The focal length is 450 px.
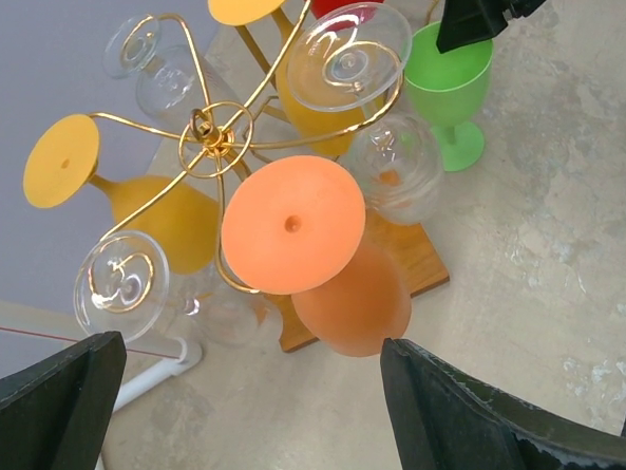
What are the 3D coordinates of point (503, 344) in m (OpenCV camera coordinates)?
(0.197, 0.115, 0.490)

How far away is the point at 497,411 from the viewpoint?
74 mm

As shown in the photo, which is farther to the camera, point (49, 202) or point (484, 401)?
point (49, 202)

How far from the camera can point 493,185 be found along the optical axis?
0.551 m

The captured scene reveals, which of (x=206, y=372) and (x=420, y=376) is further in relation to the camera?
(x=206, y=372)

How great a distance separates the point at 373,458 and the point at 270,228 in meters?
0.140

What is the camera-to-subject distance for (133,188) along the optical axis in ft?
1.172

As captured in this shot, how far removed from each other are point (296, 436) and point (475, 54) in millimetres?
448

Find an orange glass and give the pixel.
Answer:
[292, 226]

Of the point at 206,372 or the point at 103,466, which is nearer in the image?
the point at 103,466

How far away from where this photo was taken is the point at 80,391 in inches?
3.56

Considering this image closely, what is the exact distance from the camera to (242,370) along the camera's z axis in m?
0.569

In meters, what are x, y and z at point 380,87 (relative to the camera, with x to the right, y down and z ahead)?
(0.033, -0.074, 0.233)

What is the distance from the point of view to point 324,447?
1.668 ft

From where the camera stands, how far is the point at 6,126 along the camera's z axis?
53.4 centimetres

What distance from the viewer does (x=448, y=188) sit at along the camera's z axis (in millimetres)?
567

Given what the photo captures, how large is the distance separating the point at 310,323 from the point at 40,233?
19.41 inches

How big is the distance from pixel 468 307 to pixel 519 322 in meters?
0.052
